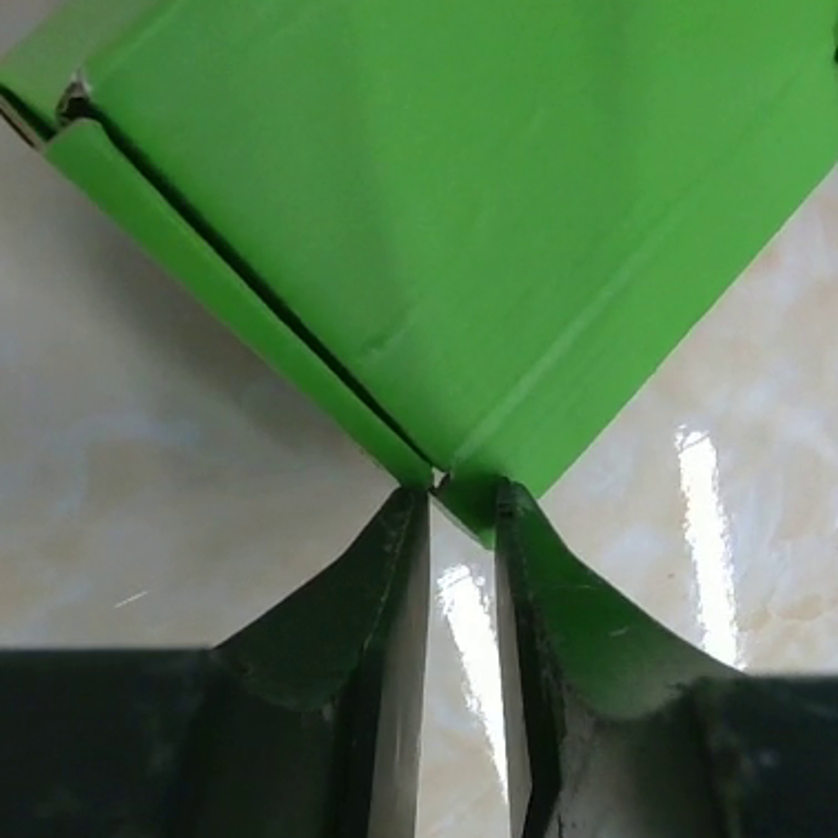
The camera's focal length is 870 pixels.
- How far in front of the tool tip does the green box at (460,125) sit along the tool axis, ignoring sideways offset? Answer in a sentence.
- Counting only the direction the gripper points, the green box at (460,125) is ahead of the jaw tips by 19 mm.
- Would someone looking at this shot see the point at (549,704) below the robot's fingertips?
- Yes.
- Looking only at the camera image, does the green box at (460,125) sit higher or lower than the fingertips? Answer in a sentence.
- The green box at (460,125) is higher in the camera image.
